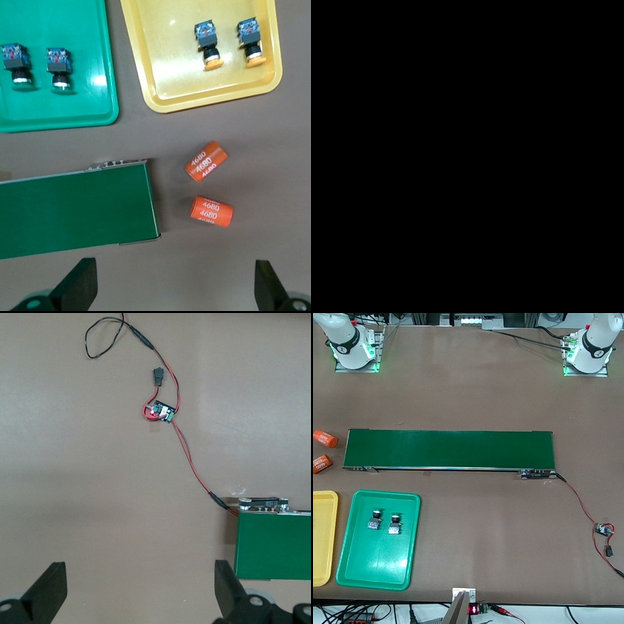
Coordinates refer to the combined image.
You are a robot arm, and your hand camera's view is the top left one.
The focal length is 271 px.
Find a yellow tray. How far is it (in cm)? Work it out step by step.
Position in the image: (181, 83)
Edge pixels: (133, 58), (279, 40)
Span in pixels = sqrt((279 - 133)^2 + (58 - 40)^2) = 147 px
True span ≈ 26.7 cm
Distance from the camera = focal length * true span / span in pixels = 271 * 26.7 / 147 = 49.2 cm
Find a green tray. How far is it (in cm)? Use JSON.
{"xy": [48, 111], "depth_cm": 53.2}
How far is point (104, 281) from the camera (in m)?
0.63
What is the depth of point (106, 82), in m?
0.52
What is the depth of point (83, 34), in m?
0.50
